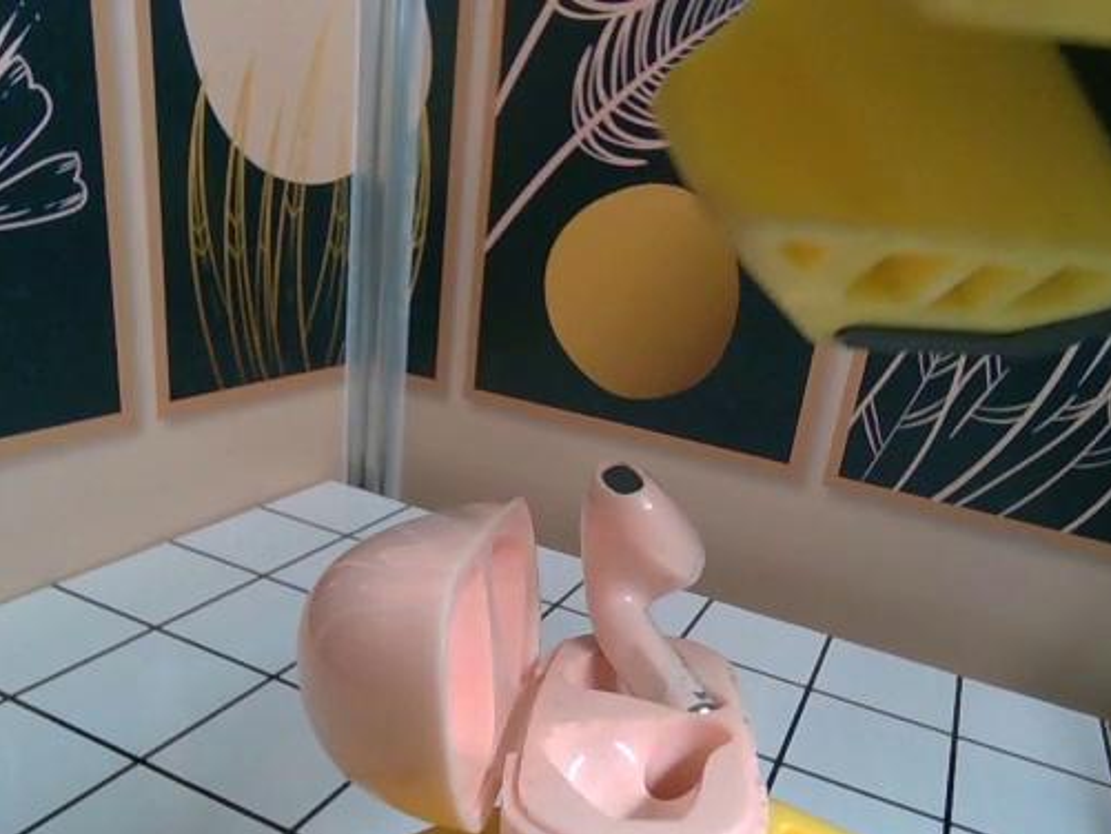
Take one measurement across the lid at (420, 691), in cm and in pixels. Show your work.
True span ≈ 3.0 cm
Edges: (420, 517), (420, 817)
Span in pixels = 817 - 517 = 300 px
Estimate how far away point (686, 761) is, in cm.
8.4
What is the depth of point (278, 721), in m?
0.507
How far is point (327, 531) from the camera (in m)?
0.755
